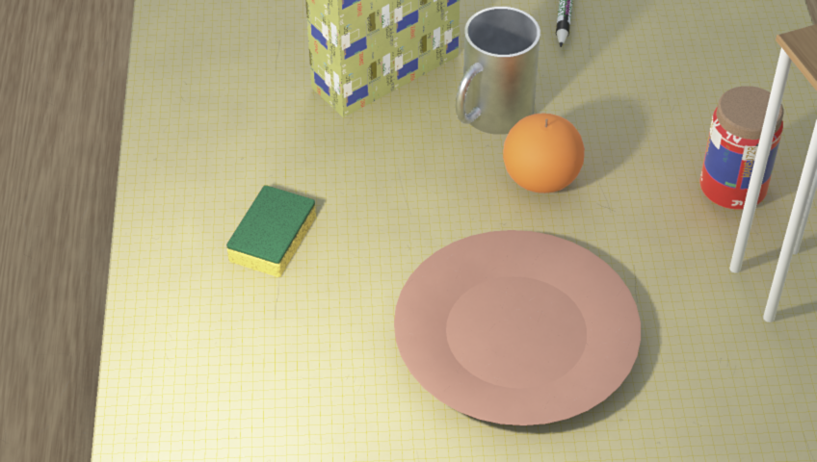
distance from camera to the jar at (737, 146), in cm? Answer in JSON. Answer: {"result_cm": 156}
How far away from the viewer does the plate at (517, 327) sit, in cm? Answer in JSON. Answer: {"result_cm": 153}
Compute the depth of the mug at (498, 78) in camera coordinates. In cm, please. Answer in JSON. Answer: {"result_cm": 165}
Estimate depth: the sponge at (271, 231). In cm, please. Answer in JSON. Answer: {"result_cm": 158}
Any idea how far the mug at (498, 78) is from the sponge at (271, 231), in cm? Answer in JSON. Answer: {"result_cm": 29}
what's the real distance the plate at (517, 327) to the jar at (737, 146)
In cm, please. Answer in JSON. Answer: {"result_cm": 29}
